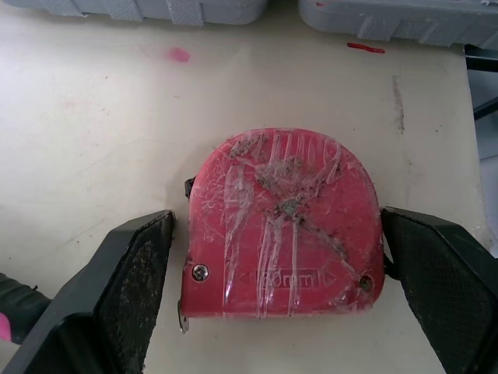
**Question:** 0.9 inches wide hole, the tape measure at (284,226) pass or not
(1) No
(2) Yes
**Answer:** 1

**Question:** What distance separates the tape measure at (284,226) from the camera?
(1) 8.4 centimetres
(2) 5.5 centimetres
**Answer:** 1

